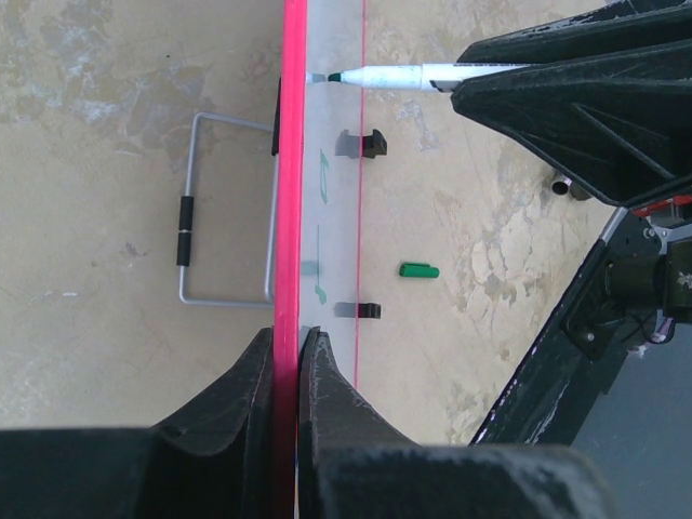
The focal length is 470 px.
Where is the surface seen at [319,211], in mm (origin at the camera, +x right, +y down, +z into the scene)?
(-9, -15, 147)

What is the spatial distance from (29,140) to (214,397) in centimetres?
32.0

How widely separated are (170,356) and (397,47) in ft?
1.180

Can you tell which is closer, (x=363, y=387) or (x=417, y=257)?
(x=363, y=387)

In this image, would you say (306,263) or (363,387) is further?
(363,387)

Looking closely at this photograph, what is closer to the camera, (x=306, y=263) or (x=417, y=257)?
(x=306, y=263)

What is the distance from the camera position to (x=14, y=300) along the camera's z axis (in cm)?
30.5

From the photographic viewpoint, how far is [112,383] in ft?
1.088

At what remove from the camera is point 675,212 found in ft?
0.578

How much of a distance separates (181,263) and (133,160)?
0.283 ft

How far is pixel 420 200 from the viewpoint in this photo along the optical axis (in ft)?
1.537

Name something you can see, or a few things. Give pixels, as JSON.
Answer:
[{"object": "whiteboard", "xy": [332, 130]}]

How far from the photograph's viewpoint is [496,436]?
493mm

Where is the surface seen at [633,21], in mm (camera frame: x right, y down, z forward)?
(88, -73, 148)

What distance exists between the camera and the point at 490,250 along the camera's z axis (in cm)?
50.8

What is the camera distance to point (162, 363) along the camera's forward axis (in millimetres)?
349

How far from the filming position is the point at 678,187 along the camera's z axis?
0.553 ft

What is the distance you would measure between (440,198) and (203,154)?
0.784 ft
